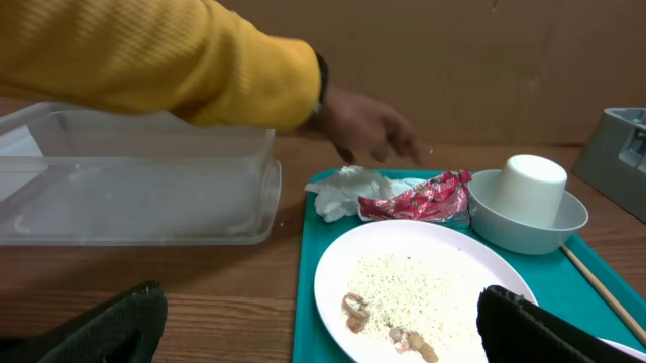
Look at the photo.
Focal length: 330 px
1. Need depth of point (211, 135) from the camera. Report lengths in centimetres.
47.5 cm
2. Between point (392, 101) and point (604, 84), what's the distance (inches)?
14.3 in
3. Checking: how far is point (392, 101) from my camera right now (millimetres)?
583 mm
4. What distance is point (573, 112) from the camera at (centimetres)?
58.5 cm
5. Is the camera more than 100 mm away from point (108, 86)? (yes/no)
yes
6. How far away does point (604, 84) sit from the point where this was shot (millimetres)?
559 mm
